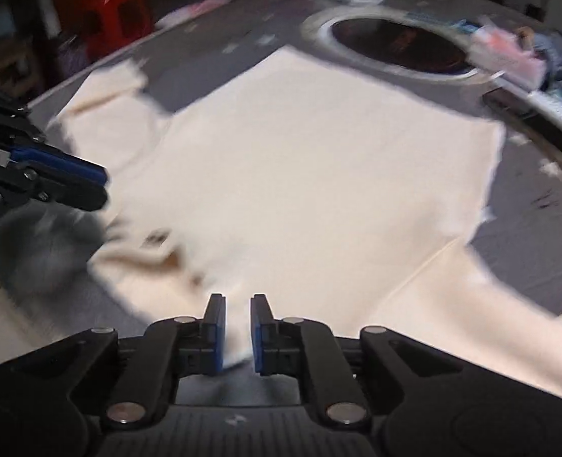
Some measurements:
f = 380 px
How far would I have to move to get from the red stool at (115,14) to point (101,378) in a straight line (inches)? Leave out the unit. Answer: 82.1
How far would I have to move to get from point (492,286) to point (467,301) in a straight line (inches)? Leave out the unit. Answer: 0.8
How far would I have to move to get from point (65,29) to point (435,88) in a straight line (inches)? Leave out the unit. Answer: 76.7
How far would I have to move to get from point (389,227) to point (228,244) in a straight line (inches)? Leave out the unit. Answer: 4.4
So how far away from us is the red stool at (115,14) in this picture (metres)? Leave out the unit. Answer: 1.599
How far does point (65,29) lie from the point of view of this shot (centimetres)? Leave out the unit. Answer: 154.5
